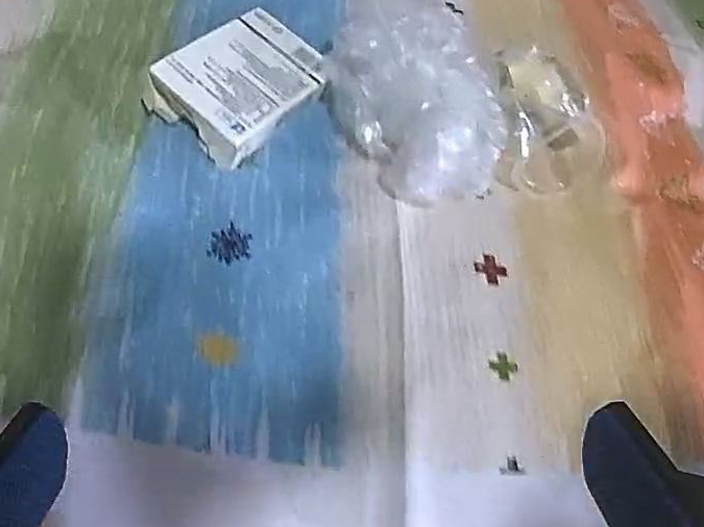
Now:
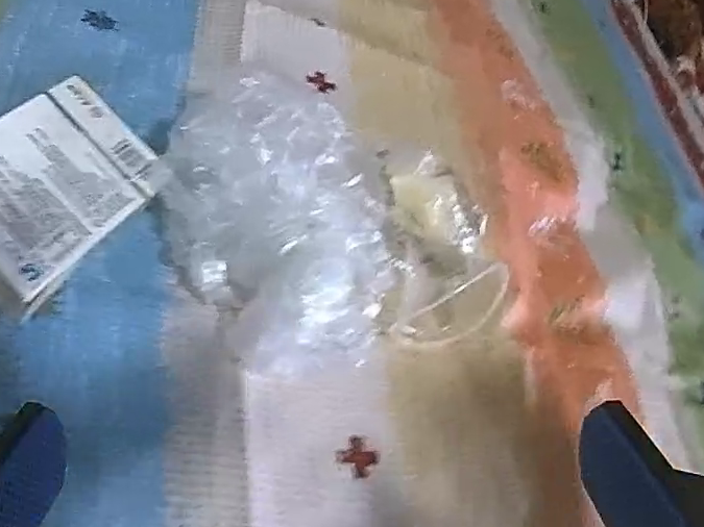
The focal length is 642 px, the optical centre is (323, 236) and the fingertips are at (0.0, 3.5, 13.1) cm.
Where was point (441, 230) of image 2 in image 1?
[552, 107]
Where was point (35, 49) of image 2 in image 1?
out of view
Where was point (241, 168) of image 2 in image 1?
[386, 55]
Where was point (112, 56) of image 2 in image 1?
out of view
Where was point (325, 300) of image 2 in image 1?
[455, 143]
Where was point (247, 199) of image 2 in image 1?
[393, 76]
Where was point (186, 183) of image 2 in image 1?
[348, 71]
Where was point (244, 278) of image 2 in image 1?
[394, 135]
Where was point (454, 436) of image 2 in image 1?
[571, 265]
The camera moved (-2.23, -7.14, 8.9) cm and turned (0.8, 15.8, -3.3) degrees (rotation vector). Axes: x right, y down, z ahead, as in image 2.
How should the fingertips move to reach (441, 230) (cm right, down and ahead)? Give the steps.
Match in image 1: (552, 107)
Lens distortion: too large to triangulate
Estimated depth ≈ 34.1 cm
Right of the camera = (x - centre x) × depth / focal length = (441 - 323) × 34.1 / 642 = 6.3 cm
Down from the camera = (y - centre y) × depth / focal length = (230 - 236) × 34.1 / 642 = -0.3 cm
Offset = (right, down, depth) - fingertips = (6.3, -0.3, 34.1) - (0.0, 3.5, 13.1) = (6.3, -3.8, 21.0) cm
Between the fingers? no
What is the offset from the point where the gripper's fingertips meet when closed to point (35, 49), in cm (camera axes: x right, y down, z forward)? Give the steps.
Match in image 1: out of view, so can't triangulate
Estimated depth ≈ 30.7 cm
Right of the camera ≈ -15.3 cm
Down from the camera ≈ -9.9 cm
Offset = (right, down, depth) - fingertips = (-15.3, -9.9, 30.7) - (0.0, 3.5, 13.1) = (-15.3, -13.4, 17.6) cm
Between the fingers? no
